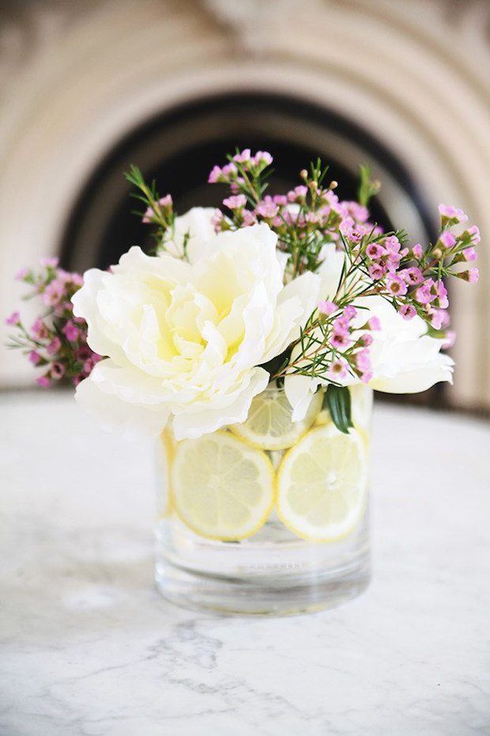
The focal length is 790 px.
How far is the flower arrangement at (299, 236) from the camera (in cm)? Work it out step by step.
Opposite edges: (23, 274), (451, 342)
Actual span ≈ 28.5 cm
Span in pixels = √((451 − 23)² + (342 − 274)²) = 433 px
Distance = focal length × actual span / span in pixels = 790 × 28.5 / 433 = 52.0 cm
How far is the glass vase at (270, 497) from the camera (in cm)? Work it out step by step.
Opposite edges: (268, 385), (268, 613)
Actual span ≈ 15.8 cm
Span in pixels = 613 − 385 = 228 px
Distance = focal length × actual span / span in pixels = 790 × 15.8 / 228 = 54.7 cm
